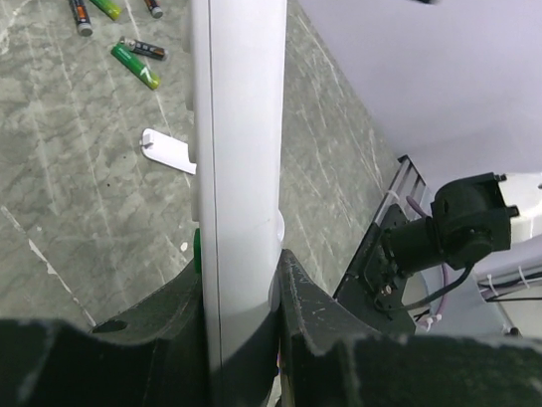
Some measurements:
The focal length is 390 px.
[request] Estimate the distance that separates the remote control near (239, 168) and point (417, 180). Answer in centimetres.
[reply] 71.7 cm.
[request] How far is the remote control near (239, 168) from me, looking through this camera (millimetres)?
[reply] 78 mm.
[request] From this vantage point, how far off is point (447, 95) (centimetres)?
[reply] 67.2 cm.
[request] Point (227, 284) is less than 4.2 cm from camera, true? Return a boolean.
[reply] False
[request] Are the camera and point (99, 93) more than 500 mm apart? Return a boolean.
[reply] False
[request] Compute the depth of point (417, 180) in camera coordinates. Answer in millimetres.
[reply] 736 mm.
